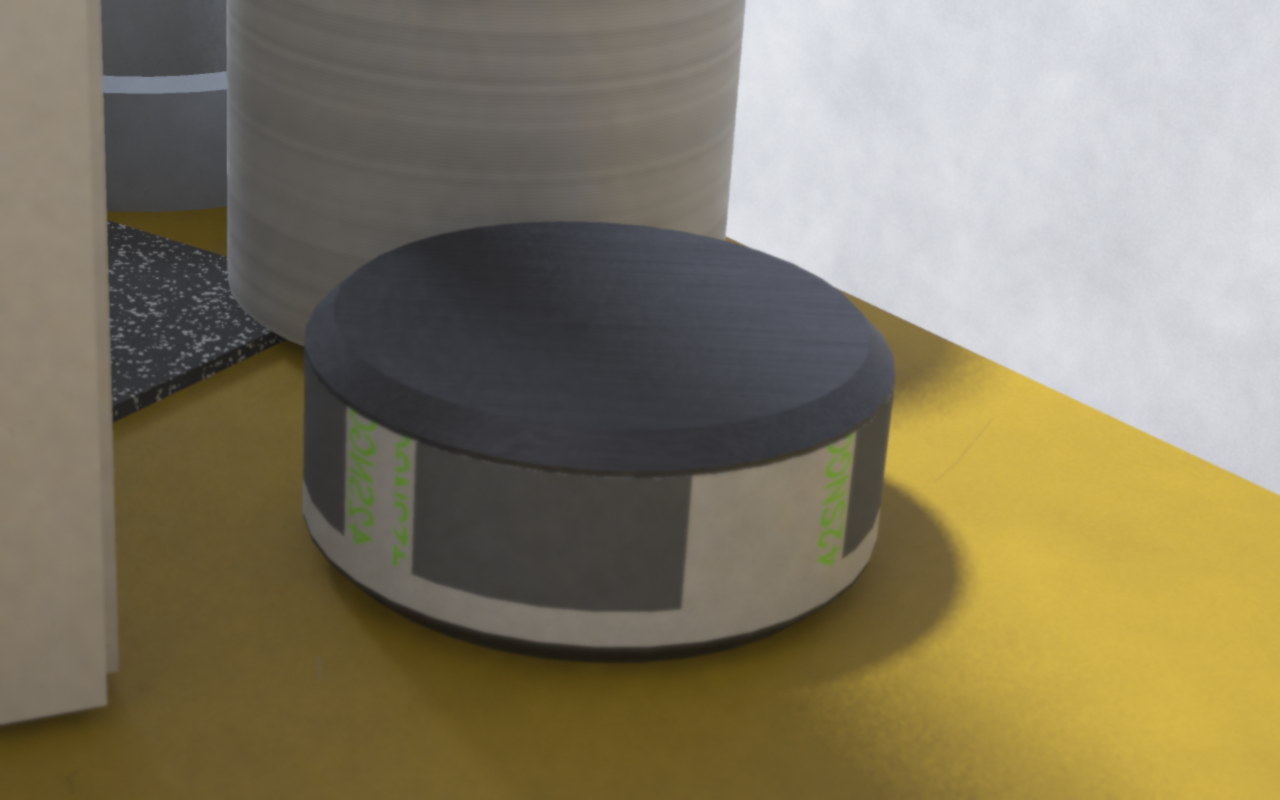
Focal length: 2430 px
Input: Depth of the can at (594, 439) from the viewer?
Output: Approx. 313 mm.
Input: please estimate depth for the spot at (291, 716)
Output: Approx. 311 mm.
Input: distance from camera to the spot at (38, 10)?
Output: Approx. 266 mm.
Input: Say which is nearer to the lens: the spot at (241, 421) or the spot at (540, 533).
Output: The spot at (540, 533).
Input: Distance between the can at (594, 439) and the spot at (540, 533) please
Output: Approx. 14 mm.
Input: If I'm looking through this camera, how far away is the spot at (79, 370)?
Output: Approx. 286 mm.
